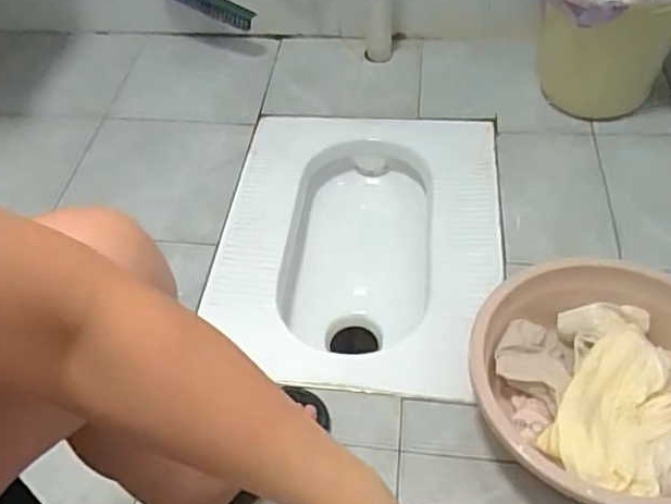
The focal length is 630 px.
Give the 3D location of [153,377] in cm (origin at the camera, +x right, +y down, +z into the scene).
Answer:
(-8.7, 5.9, 29.9)

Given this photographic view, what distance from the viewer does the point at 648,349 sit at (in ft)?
2.50

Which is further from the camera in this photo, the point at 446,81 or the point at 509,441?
the point at 446,81

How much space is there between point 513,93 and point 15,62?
45.20 inches

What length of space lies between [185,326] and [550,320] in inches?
25.15

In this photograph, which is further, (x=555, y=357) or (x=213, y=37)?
(x=213, y=37)

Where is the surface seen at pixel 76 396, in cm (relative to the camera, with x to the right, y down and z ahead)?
(-12.4, 6.9, 30.0)

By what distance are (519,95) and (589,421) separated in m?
0.69

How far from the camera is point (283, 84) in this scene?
128.8cm

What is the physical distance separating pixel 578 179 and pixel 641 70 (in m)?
0.22

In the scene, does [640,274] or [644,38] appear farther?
[644,38]

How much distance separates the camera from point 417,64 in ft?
4.28

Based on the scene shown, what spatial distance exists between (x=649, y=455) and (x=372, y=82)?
86.1 centimetres

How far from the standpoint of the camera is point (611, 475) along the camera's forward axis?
659mm

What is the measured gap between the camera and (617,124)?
119.5 cm

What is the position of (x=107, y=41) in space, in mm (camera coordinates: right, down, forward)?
(-532, -489, 1439)

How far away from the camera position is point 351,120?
121.5 cm

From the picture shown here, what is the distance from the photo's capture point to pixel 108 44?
1.43 meters

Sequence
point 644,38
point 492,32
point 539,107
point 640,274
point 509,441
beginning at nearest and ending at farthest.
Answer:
point 509,441 → point 640,274 → point 644,38 → point 539,107 → point 492,32

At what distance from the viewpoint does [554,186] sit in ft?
3.49

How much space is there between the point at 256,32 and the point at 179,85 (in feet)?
0.69

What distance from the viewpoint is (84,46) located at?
145.9cm

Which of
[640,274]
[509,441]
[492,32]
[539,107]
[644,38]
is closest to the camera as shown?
[509,441]
